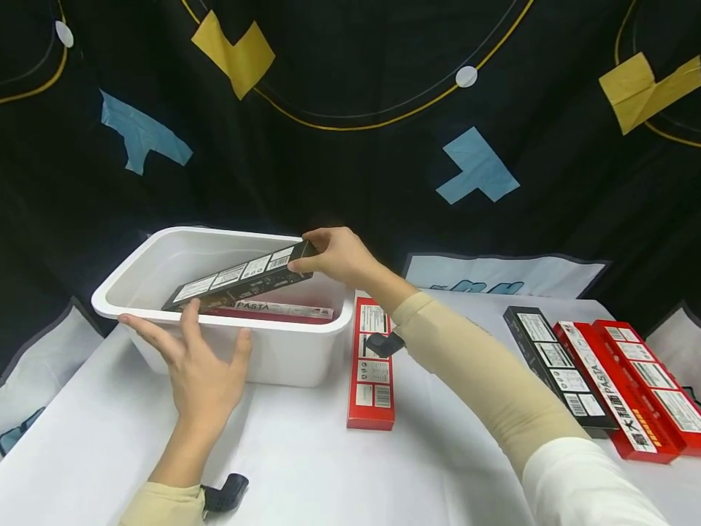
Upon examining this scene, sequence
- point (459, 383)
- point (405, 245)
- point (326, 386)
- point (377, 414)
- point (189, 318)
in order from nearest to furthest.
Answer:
1. point (459, 383)
2. point (189, 318)
3. point (377, 414)
4. point (326, 386)
5. point (405, 245)

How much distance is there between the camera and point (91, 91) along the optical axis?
46.0 cm

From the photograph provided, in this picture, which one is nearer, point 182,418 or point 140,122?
point 182,418

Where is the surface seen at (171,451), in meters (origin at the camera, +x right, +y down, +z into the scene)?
(-0.190, 0.224, 0.380)

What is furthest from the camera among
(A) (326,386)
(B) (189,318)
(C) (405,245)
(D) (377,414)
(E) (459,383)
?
(C) (405,245)

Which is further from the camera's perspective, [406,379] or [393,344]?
[406,379]

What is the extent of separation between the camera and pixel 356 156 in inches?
22.53

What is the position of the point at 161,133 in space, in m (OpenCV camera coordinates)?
(-0.301, -0.231, 0.568)

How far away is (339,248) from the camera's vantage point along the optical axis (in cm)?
47.0

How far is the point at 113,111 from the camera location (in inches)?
19.96

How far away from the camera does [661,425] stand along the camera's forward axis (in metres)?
0.529

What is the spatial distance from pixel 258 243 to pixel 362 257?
0.699ft

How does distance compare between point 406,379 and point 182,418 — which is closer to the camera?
point 182,418

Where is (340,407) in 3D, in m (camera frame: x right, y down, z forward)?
(-0.015, 0.248, 0.547)

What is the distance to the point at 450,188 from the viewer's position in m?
0.597

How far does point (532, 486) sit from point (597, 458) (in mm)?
57

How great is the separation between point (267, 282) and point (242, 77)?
348 millimetres

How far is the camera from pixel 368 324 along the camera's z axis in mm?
652

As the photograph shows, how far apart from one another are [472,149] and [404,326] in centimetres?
32.9

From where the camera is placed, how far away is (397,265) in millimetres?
747

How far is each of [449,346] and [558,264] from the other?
0.506 meters

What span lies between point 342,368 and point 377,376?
7.7cm

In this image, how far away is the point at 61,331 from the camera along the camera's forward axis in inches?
20.44
